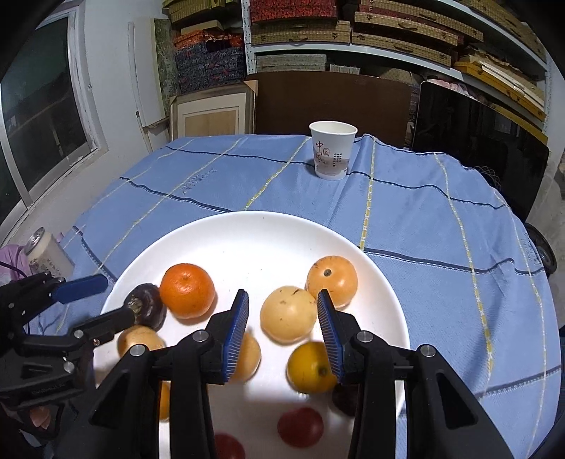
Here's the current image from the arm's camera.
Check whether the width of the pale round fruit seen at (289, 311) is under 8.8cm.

yes

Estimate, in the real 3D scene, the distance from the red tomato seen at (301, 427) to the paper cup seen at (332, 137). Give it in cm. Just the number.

32.0

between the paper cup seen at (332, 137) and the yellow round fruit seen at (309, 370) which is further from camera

paper cup

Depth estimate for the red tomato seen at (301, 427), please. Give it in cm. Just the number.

9.3

